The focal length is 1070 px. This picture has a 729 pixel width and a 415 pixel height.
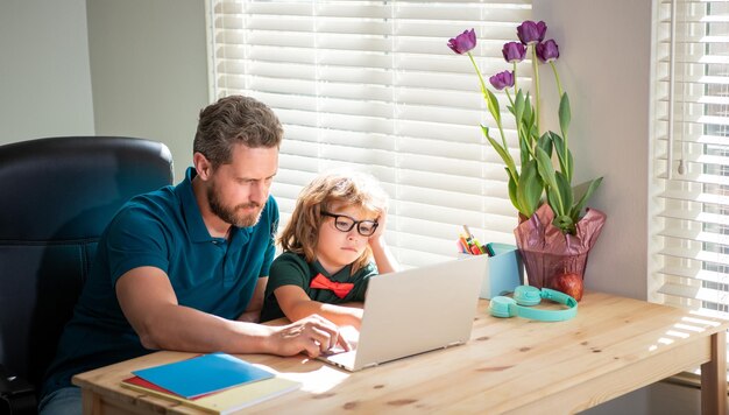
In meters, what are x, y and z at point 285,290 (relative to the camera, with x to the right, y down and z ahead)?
(-0.18, 0.19, 2.49)

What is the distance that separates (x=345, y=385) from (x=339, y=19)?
5.28ft

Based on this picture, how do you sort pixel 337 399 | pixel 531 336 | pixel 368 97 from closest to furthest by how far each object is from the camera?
pixel 337 399, pixel 531 336, pixel 368 97

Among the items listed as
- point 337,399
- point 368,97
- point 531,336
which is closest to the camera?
point 337,399

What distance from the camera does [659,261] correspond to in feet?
8.70

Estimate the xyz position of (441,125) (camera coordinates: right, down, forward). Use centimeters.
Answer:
(22, -23, 305)

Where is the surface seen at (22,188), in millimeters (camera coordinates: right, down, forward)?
(-810, -46, 2535)

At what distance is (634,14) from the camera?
2539 mm

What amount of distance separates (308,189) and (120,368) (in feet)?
2.23

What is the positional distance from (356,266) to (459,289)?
48cm

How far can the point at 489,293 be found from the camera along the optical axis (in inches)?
104

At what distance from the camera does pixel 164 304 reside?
2.26 m

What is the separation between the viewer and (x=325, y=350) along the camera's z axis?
2.18 meters

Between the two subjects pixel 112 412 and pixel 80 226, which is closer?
pixel 112 412

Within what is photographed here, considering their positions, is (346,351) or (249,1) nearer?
(346,351)

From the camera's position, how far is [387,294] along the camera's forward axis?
6.75 feet

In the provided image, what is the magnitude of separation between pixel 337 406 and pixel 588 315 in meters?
0.82

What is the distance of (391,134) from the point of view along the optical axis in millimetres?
3184

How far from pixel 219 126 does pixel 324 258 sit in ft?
1.34

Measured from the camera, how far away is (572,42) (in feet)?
8.76

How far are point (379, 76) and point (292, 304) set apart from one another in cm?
100

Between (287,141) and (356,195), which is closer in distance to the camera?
(356,195)

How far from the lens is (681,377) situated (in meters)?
2.60
